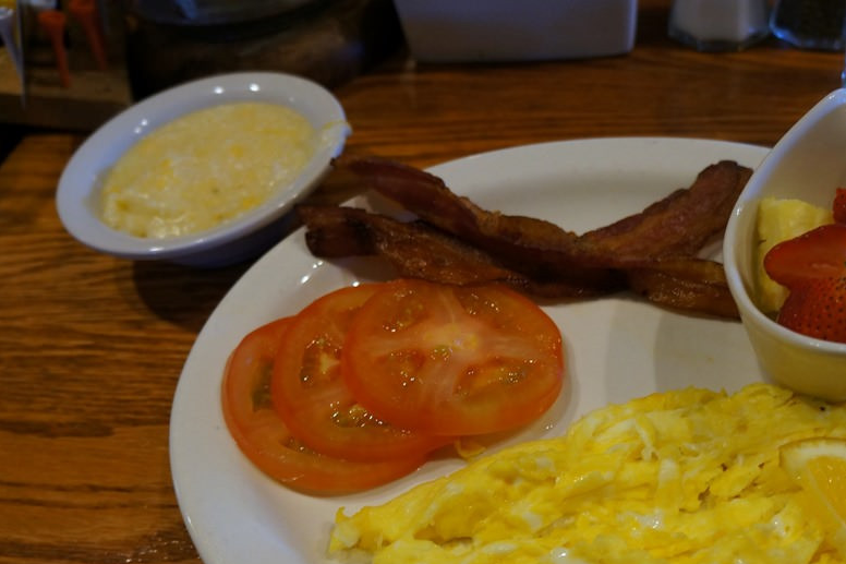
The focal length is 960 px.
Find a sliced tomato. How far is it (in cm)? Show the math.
Position in the image: (454, 358)
Edge pixels: (345, 346), (560, 367)
Size in the image = sqrt((560 - 345)^2 + (367 - 346)^2) = 216 px
Real size ≈ 7.9 cm
Distance from the camera = focal length * real size / size in the image = 960 * 7.9 / 216 = 35.1 cm
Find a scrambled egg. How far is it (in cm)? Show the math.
Position in the image: (633, 537)
Edge pixels: (335, 550), (812, 527)
Size in the image = sqrt((812 - 335)^2 + (550 - 527)^2) = 478 px
Real size ≈ 15.1 cm
Distance from the camera = focal length * real size / size in the image = 960 * 15.1 / 478 = 30.3 cm
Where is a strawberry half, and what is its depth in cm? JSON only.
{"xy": [836, 311], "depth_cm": 29.6}
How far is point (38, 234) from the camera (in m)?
0.469
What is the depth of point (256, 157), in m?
0.436
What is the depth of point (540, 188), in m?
0.429
